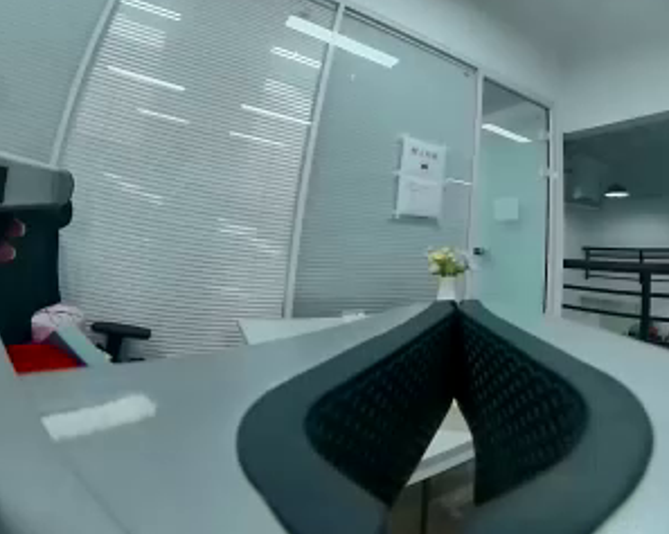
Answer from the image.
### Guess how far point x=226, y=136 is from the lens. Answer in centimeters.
152.4

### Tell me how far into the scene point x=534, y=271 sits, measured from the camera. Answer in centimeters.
239.7

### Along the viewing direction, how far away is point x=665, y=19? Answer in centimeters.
120.7

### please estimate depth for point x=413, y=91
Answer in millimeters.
1767

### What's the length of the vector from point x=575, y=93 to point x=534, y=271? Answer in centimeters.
157.8

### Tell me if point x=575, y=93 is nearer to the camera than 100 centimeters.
No.

